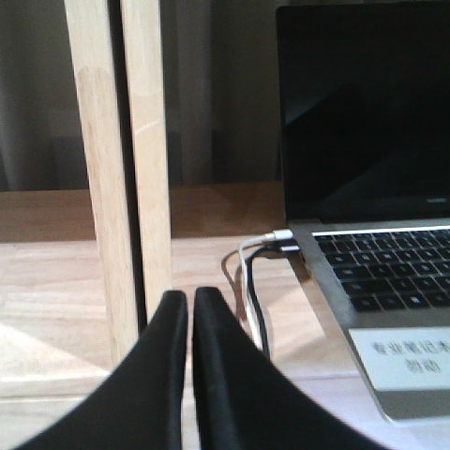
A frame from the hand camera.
[request] What's the approach-axis offset to the laptop from the fingertips?
[reply] roughly 370mm
[request] Estimate the sideways and vertical offset of the laptop from the gripper's line of sight.
[reply] 203mm right, 12mm up
